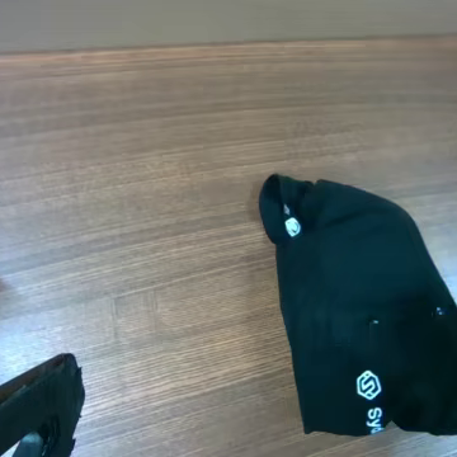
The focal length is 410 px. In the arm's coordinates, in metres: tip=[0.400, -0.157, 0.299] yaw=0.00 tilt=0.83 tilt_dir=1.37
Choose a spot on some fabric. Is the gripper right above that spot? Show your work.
Fabric: pixel (390, 347)
Spot straight below the gripper: (213, 377)
Offset right in the picture ~ 0.151 m
Offset up in the picture ~ 0.027 m
Picture right, in the arm's axes = (cos(yaw), sin(yaw)) = (cos(0.00), sin(0.00)) = (1.000, 0.000)
Picture up, in the arm's axes = (-sin(yaw), cos(yaw)) = (0.000, 1.000)
Move = offset right * picture right + offset up * picture up = 0.151 * (1.000, 0.000) + 0.027 * (0.000, 1.000) = (0.151, 0.027) m
Goal = tip + move = (0.400, -0.157) + (0.151, 0.027) = (0.551, -0.130) m
Length of the move = sqrt(0.151**2 + 0.027**2) = 0.153 m
Lined up (within 0.02 m)? 0.153 >= 0.02, so no
